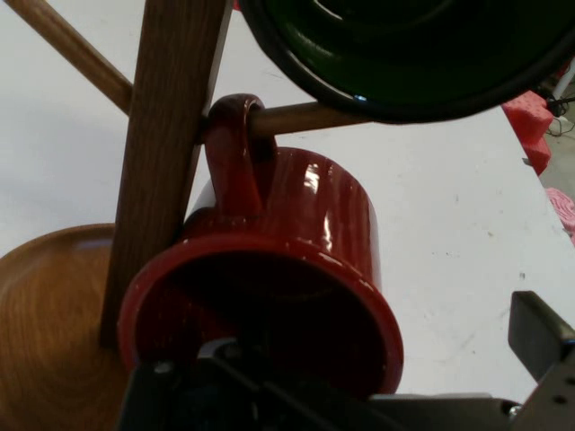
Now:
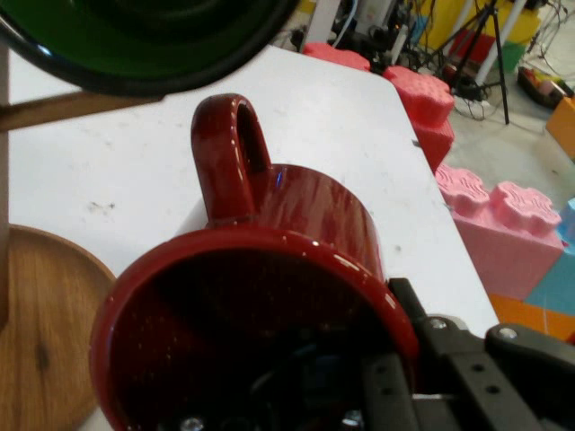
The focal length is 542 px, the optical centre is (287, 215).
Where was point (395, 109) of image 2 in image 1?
[501, 123]
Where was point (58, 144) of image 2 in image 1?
hidden
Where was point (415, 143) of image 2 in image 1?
[526, 161]
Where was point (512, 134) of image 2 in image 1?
out of view
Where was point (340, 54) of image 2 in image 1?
hidden
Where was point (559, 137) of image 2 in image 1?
out of view
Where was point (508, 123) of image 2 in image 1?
out of view
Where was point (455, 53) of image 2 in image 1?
hidden
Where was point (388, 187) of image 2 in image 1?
[503, 206]
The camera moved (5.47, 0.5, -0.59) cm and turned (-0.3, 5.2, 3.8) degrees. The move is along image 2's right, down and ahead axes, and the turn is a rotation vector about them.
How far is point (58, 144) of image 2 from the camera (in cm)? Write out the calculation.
In image 1: hidden, so can't triangulate
Depth: about 44.1 cm
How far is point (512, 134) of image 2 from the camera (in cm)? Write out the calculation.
In image 1: out of view, so can't triangulate
Depth: about 261.8 cm
